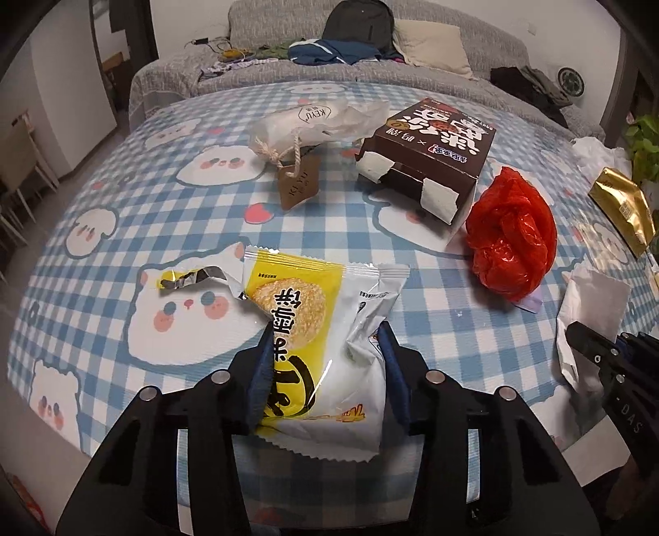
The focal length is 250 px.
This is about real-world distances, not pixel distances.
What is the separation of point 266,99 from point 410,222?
33.7 centimetres

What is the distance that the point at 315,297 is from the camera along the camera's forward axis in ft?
0.382

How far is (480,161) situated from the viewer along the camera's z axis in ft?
0.508

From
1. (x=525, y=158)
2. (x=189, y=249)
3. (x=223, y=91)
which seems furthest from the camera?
(x=223, y=91)

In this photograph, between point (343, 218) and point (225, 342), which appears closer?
point (225, 342)

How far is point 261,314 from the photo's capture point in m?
0.136

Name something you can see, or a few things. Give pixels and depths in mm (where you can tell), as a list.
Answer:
- string tag (300,185)
- dark brown carton (433,161): 152 mm
- yellow-and-white snack wrapper (317,330): 109 mm

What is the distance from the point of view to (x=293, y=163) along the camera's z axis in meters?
0.155

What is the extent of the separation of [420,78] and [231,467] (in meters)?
1.067

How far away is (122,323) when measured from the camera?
127 millimetres

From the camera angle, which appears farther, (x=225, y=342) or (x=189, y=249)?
(x=189, y=249)

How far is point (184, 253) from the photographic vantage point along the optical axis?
159mm

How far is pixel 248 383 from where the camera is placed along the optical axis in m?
0.076

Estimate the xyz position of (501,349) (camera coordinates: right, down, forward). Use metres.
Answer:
(0.105, 0.047, 0.121)

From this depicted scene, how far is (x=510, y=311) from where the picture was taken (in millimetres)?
135

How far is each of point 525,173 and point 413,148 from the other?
0.725 ft

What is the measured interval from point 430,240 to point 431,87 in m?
0.907

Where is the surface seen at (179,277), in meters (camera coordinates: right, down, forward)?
(-0.092, 0.004, 0.140)
